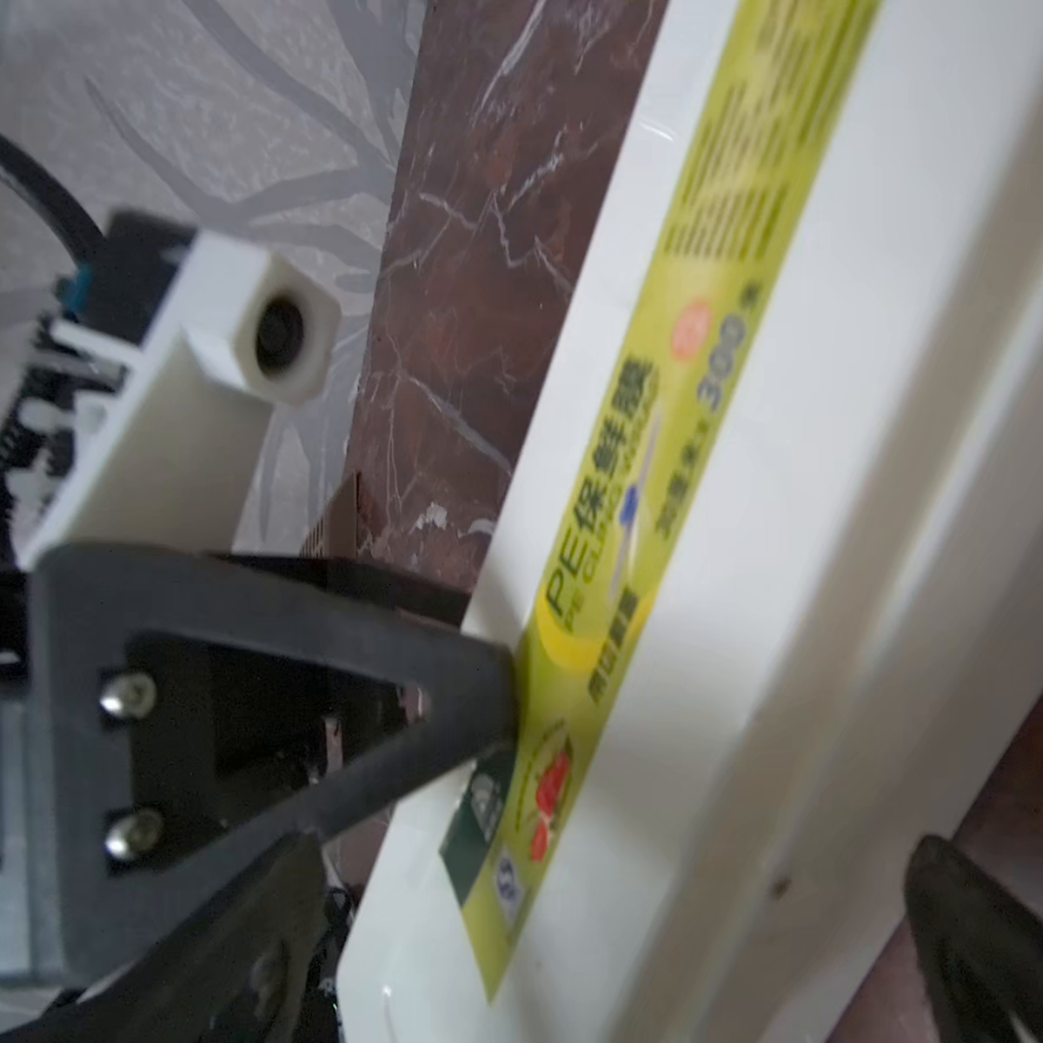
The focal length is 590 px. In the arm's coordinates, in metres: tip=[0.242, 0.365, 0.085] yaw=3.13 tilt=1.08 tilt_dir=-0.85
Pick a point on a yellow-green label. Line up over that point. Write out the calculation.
Yellow-green label: at (795, 41)
Going straight down, the gripper lands at: (609, 859)
Error right in the image ≈ 0.049 m
Error up in the image ≈ 0.105 m
Image right, in the arm's axes = (cos(yaw), sin(yaw)) = (cos(3.13), sin(3.13)) = (-1.000, 0.012)
Image up, in the arm's axes = (-sin(yaw), cos(yaw)) = (-0.012, -1.000)
Move = error right * image right + error up * image up = 0.049 * (-1.000, 0.012) + 0.105 * (-0.012, -1.000) = (-0.050, -0.104) m
New position = tip + move = (0.242, 0.365) + (-0.050, -0.104) = (0.192, 0.261) m
Distance to move = sqrt((-0.050)^2 + (-0.104)^2) = 0.115 m
Lined up to begin with (within 0.02 m)? 0.115 >= 0.02, so no
